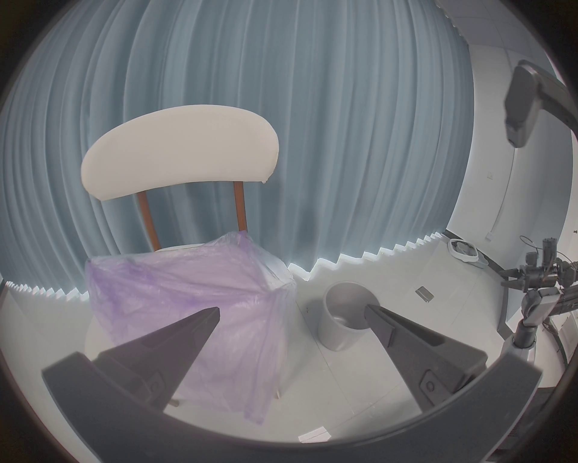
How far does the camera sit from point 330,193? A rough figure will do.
79 centimeters.

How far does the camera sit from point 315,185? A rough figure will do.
74 centimeters.

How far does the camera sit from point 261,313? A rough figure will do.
24 centimeters.

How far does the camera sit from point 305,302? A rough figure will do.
78 centimeters.

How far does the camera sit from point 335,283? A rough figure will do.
59 centimeters.

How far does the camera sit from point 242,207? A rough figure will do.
47 centimeters.

